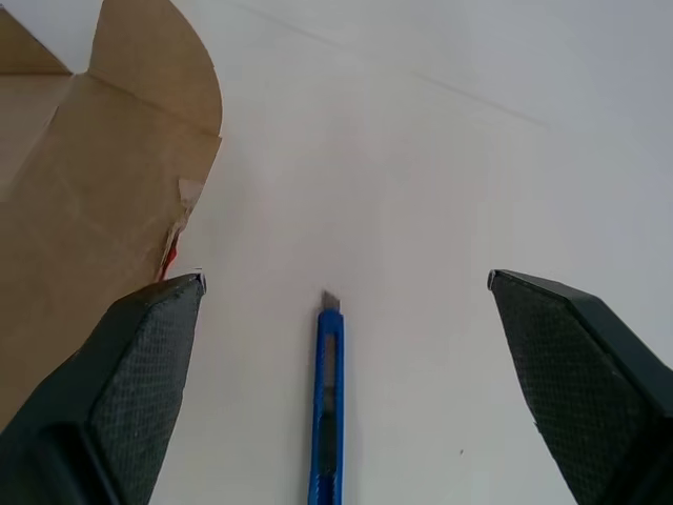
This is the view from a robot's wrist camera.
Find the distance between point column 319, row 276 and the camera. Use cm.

22.7 centimeters

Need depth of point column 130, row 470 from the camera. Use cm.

6.3 centimeters

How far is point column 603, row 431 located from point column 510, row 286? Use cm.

3.7 centimeters

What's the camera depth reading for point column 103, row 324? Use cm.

7.0 centimeters

